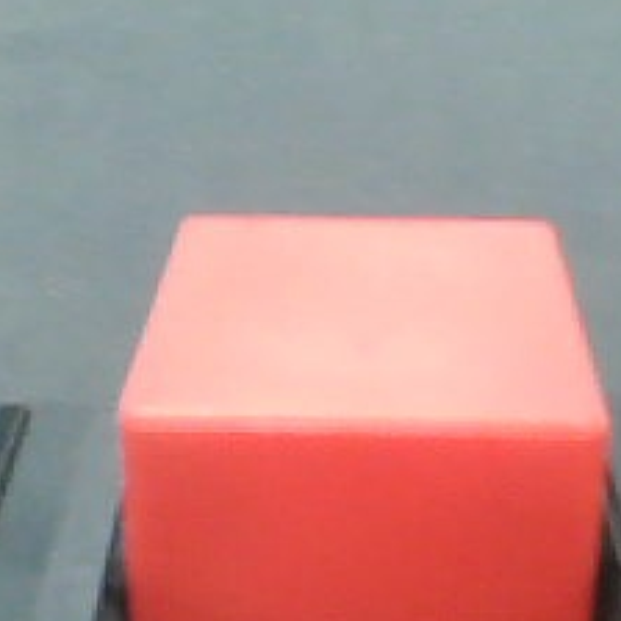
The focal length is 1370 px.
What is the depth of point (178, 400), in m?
0.100
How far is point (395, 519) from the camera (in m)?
0.103
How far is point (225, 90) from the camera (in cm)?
61.3
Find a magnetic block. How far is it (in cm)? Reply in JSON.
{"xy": [367, 428], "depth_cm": 9.9}
